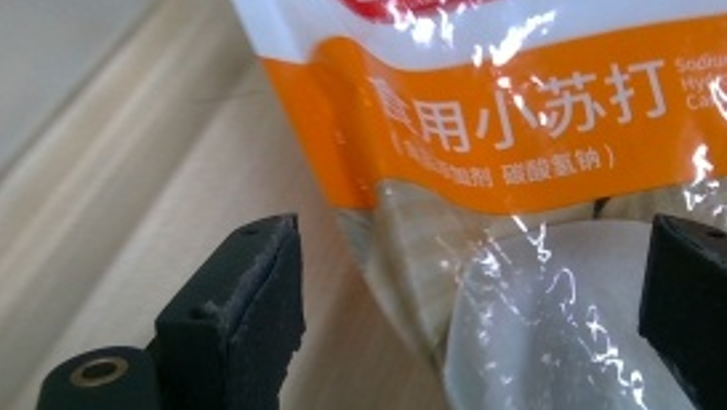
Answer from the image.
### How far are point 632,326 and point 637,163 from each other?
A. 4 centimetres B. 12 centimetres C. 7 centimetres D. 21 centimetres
A.

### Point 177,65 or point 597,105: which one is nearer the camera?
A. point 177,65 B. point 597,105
B.

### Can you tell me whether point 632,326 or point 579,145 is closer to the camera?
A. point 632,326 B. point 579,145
A.

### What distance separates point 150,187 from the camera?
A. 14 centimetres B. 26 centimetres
A.

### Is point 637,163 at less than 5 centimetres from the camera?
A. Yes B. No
B.

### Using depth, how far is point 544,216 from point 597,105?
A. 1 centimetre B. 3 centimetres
B.

